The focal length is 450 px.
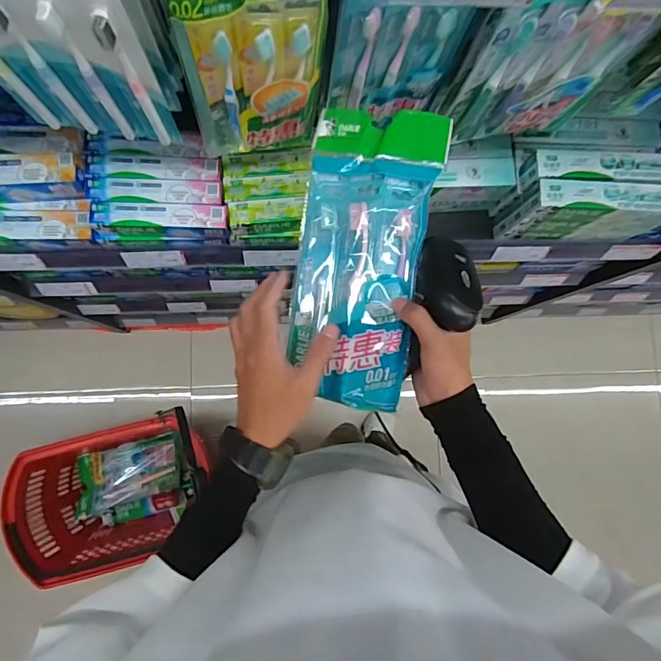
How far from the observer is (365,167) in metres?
0.437

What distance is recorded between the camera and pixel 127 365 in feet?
5.038

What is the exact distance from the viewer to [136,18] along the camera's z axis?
0.393 metres

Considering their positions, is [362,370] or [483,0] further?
[362,370]

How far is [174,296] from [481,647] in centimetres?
98.4

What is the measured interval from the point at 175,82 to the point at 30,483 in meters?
1.086

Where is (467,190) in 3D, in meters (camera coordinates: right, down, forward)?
(0.203, -0.208, 0.670)

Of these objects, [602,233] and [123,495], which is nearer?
[602,233]

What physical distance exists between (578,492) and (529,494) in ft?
5.100

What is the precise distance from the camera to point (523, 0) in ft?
0.961

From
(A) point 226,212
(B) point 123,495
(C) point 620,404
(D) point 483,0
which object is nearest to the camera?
(D) point 483,0

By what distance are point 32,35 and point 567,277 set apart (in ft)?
3.199

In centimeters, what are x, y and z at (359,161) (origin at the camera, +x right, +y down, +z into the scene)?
(2.8, -16.4, 43.8)

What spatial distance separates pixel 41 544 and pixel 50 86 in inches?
43.52

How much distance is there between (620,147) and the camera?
2.250ft

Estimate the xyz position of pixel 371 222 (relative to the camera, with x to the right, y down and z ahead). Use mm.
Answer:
(38, -102, 428)

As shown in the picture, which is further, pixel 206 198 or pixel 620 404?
pixel 620 404

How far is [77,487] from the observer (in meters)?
1.249

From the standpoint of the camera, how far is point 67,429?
1653mm

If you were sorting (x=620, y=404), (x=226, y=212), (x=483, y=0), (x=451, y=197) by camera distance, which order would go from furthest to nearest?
1. (x=620, y=404)
2. (x=451, y=197)
3. (x=226, y=212)
4. (x=483, y=0)

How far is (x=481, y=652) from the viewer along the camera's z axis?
0.237 m

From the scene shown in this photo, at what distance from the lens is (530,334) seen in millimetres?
1595

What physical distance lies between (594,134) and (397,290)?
0.489 m
